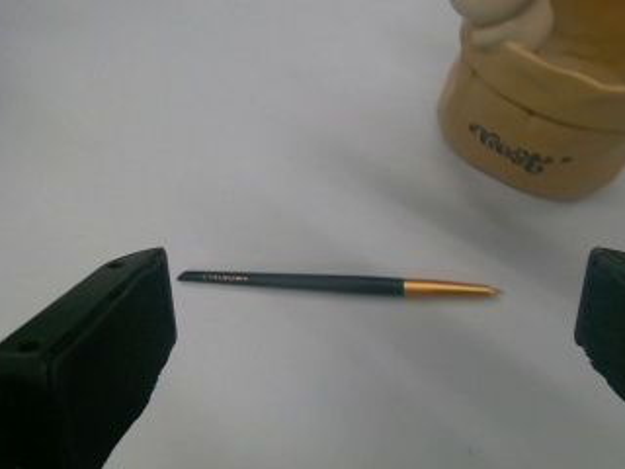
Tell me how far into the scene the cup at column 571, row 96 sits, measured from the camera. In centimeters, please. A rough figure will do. The depth is 12 centimeters.
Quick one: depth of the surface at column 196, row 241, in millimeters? Depth: 219 millimeters.
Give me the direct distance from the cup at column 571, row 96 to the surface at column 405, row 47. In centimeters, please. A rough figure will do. I get 12 centimeters.
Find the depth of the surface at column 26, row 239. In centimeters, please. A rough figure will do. It's 24 centimeters away.
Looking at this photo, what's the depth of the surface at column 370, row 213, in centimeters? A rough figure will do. About 20 centimeters.
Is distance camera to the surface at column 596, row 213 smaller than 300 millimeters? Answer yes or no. Yes.
